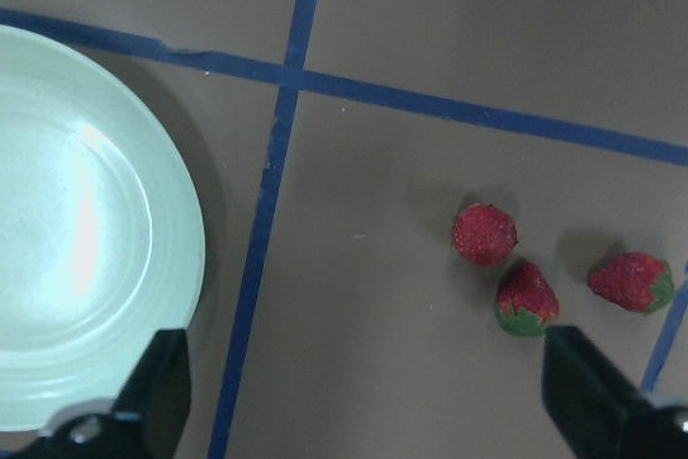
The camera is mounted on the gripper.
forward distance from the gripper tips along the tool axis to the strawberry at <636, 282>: 138 millimetres
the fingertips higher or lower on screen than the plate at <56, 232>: lower
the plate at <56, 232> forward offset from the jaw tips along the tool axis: 127 millimetres
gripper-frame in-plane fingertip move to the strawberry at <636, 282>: right by 143 millimetres, down by 31 millimetres
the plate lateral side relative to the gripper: left
